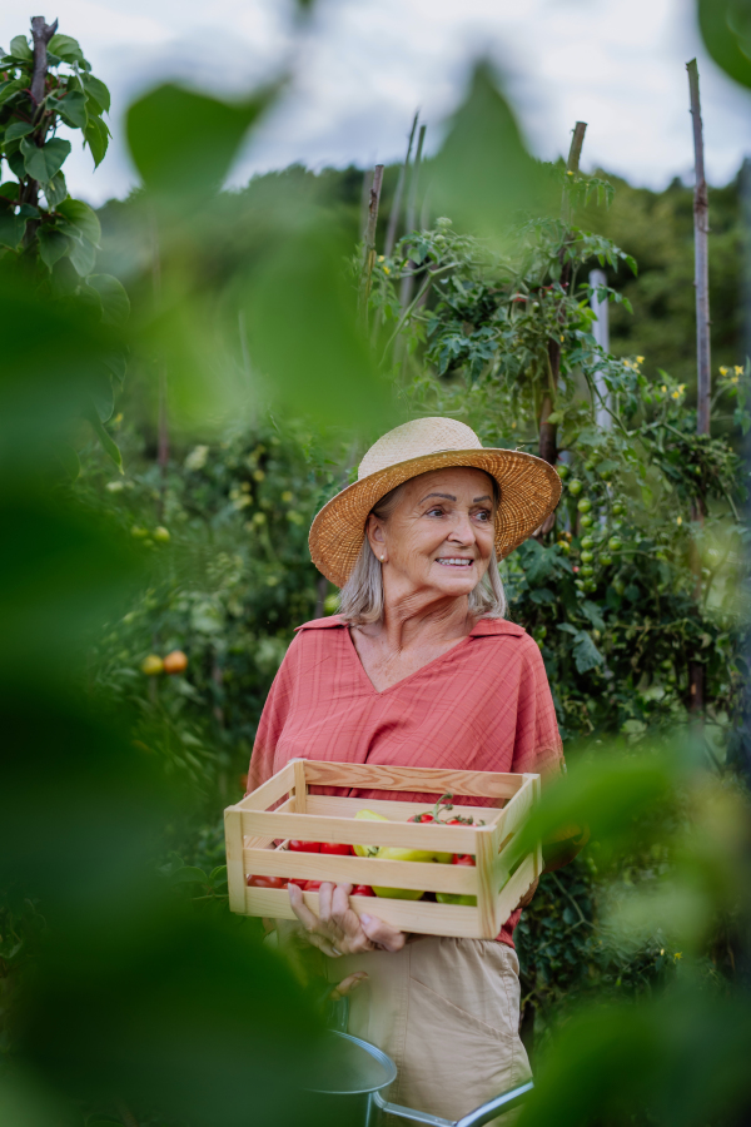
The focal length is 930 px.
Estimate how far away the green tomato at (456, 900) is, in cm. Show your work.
Opposite edges: (435, 897), (477, 901)
True span ~ 5.3 cm
Span in pixels = sqrt((477 - 435)**2 + (901 - 897)**2) = 42 px
Depth = focal length * true span / span in pixels = 930 * 5.3 / 42 = 117.4 cm
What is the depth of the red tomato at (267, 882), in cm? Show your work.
Opposite edges: (247, 879), (287, 883)
True span ~ 5.6 cm
Span in pixels = sqrt((287 - 247)**2 + (883 - 879)**2) = 40 px
Depth = focal length * true span / span in pixels = 930 * 5.6 / 40 = 130.2 cm
